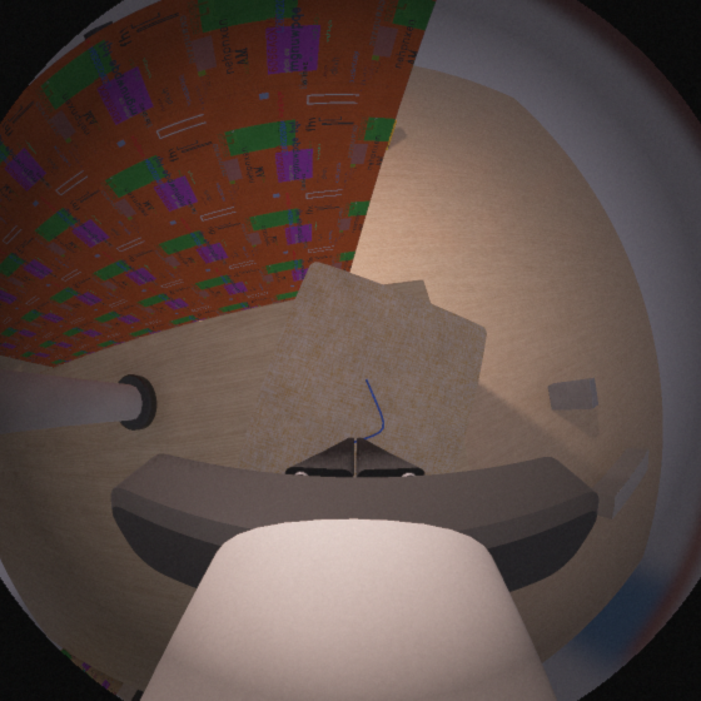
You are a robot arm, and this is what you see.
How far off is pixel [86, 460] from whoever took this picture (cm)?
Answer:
27.7 cm
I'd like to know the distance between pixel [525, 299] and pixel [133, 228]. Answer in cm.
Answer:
199.4 cm
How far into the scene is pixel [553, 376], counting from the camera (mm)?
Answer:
1395 mm
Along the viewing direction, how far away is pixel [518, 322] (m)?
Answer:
1.420 m
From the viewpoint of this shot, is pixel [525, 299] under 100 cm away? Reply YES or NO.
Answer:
NO
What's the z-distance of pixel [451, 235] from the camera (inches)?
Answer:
57.7 in
